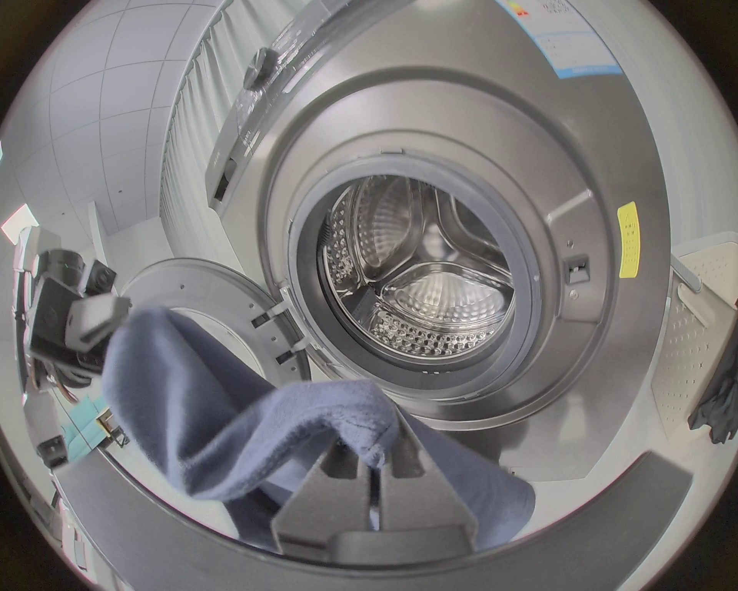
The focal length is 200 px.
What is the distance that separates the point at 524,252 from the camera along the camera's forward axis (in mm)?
128

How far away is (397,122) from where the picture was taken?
0.133 metres

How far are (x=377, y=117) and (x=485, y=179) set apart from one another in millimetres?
106

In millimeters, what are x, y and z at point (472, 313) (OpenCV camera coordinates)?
(253, 45, 453)

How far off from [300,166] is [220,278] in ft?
0.711

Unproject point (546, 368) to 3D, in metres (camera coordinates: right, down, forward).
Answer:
(0.180, 0.076, 0.155)

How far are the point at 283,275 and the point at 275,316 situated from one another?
7.1 centimetres

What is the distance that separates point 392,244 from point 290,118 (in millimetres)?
383

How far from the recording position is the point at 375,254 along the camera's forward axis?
0.566 meters

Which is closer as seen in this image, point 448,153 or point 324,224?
point 448,153

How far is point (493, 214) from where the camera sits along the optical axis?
0.129 metres

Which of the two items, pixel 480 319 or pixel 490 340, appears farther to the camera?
pixel 480 319

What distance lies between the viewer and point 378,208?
0.482 meters

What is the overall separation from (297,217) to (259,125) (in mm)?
136

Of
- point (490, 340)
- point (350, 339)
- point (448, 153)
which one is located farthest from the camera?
point (350, 339)

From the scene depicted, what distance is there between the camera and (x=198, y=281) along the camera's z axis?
10.45 inches

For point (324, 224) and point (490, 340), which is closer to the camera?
point (490, 340)

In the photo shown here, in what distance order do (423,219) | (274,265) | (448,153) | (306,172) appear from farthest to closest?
(423,219)
(274,265)
(306,172)
(448,153)

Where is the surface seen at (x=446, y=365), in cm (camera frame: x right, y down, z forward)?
(12.5, 11.4, 30.0)

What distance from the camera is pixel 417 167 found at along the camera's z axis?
0.141 meters

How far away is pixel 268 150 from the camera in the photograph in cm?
19.7

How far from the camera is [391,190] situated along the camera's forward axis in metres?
0.443

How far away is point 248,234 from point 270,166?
138mm
